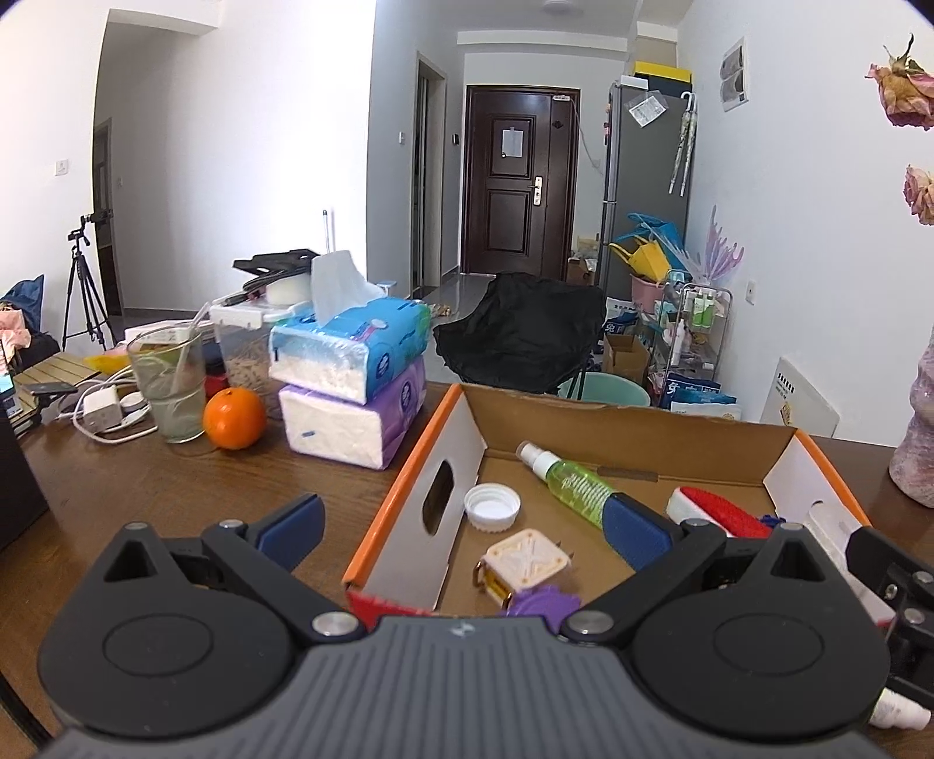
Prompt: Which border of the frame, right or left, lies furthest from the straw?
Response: Right.

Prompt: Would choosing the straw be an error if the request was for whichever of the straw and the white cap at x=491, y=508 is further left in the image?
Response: No.

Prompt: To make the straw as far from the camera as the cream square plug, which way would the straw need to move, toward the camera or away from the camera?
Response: Toward the camera.

